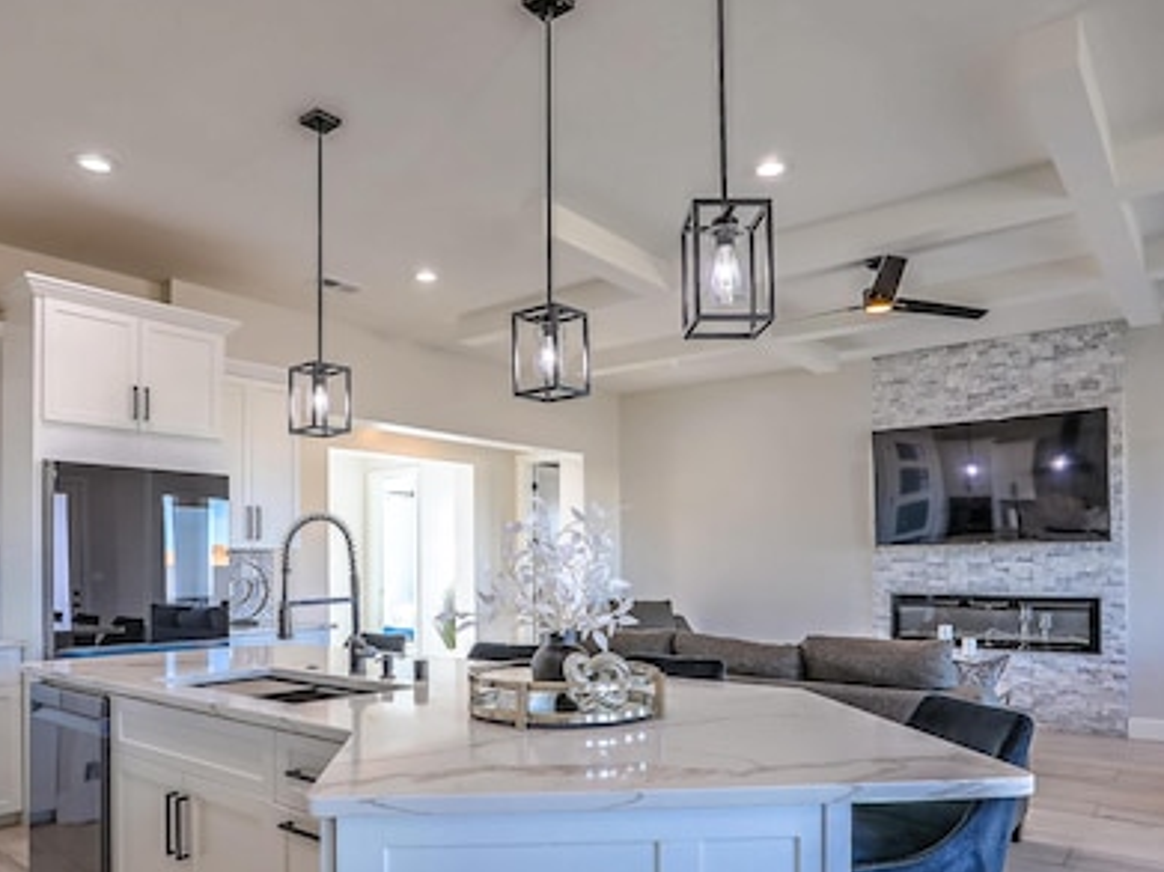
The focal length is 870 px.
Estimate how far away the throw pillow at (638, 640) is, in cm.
404.7
